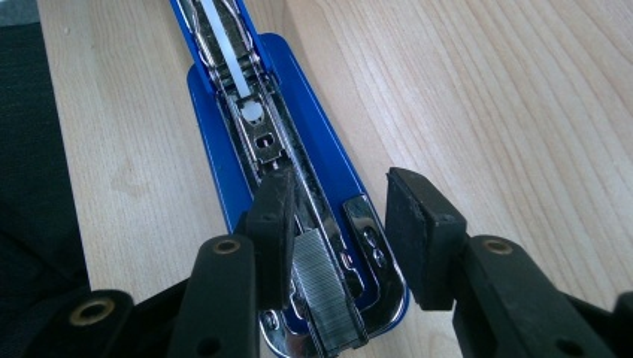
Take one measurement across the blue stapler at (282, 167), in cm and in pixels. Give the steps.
True size ≈ 5.2 cm
Edge pixels: (219, 189), (342, 148)
Size in pixels = √((342 - 219)² + (189 - 148)²) = 130 px
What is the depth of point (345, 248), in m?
0.109
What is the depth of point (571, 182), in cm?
13.2
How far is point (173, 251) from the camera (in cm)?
13.6
